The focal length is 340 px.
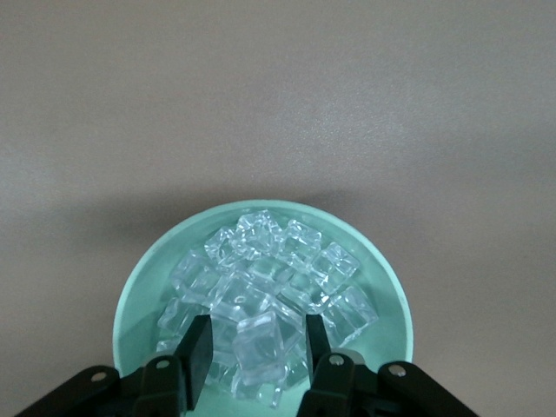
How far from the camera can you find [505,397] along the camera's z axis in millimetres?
211

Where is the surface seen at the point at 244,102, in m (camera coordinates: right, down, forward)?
(-0.020, -0.061, 0.190)

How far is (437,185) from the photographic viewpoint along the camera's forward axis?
0.196 meters

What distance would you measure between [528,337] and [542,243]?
0.059 m

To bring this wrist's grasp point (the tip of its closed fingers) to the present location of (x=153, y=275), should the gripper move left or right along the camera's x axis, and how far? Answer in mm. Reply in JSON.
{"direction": "left", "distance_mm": 50}

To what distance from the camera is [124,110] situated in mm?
190

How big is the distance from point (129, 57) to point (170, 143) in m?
0.052

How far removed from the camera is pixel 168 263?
0.166 metres

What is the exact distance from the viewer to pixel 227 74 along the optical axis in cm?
18.9

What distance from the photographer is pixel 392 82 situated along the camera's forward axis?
0.190m

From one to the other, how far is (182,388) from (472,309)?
177 mm

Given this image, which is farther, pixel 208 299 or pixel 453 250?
pixel 453 250

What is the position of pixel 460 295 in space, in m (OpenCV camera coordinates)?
(0.110, 0.052, 0.204)

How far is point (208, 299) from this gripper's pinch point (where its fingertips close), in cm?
3.2

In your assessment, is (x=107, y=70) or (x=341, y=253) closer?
(x=341, y=253)

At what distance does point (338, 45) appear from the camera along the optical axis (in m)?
0.188

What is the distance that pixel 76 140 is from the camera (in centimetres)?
19.2

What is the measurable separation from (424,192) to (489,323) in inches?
3.65

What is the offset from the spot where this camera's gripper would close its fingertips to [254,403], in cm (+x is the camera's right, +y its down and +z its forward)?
(-0.4, 4.7, 2.1)

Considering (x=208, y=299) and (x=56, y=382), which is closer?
(x=208, y=299)

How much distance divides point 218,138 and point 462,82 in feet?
0.470

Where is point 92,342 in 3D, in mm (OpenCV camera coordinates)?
(-115, 82, 205)

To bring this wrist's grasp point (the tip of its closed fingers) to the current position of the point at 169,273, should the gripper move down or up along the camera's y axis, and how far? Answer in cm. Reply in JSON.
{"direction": "up", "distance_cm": 2.8}

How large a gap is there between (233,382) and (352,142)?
0.488 ft

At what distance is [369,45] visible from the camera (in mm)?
188
